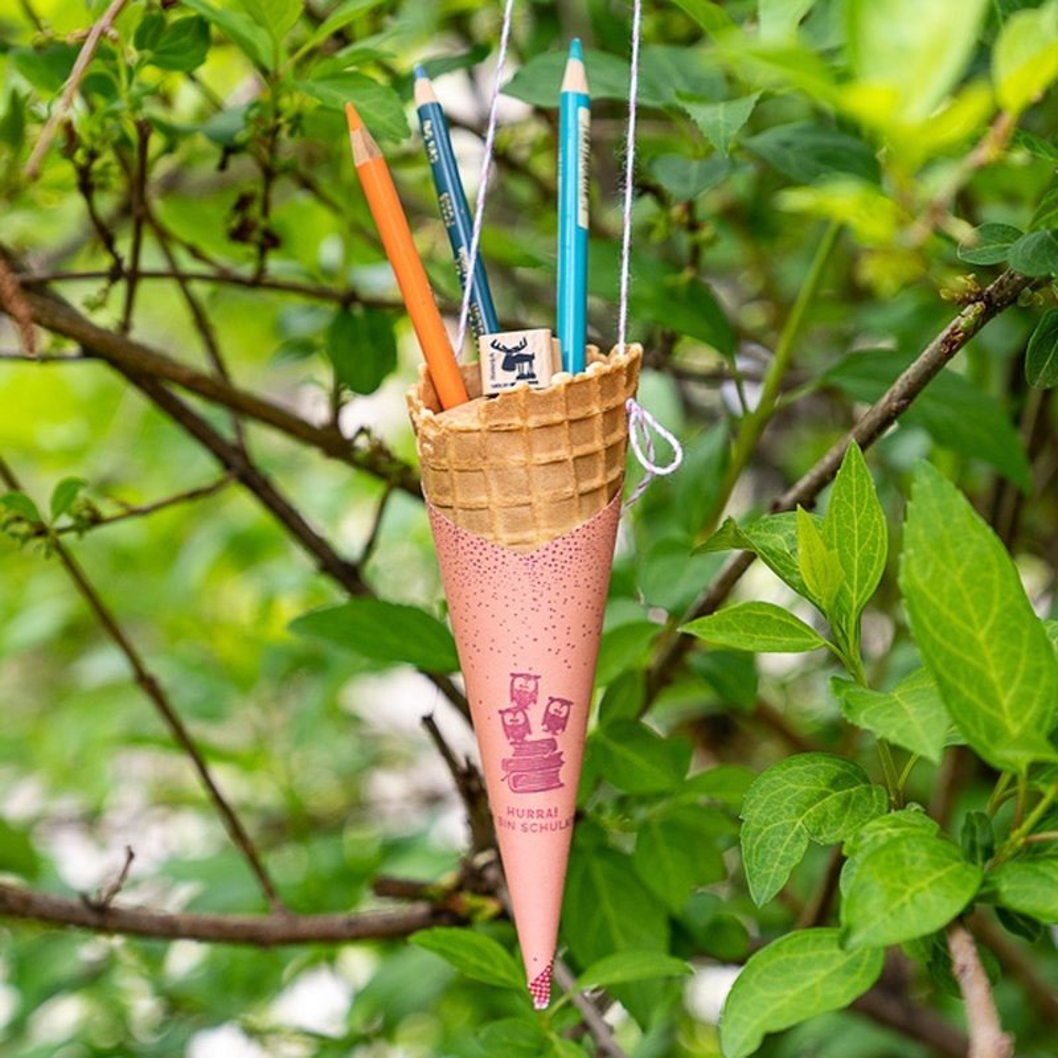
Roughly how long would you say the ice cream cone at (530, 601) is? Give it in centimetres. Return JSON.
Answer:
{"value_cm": 14.3}
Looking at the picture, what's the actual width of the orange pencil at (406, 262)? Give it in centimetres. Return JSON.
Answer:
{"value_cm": 0.7}
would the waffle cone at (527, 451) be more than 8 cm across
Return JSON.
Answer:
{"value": false}
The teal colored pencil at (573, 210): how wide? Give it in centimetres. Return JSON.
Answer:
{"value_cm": 0.6}
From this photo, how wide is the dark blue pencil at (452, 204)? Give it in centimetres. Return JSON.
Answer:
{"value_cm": 0.6}
